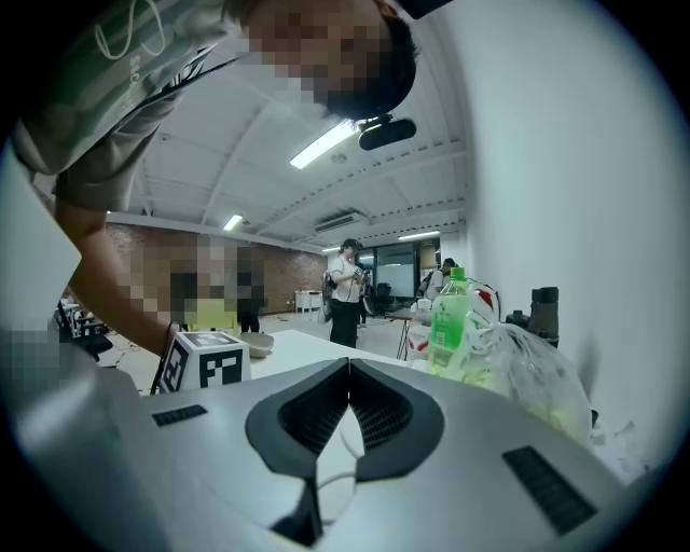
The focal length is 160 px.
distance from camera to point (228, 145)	1.5 m
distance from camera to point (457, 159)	1.9 m
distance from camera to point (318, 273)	5.3 m
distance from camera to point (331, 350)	0.6 m
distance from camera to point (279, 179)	2.5 m
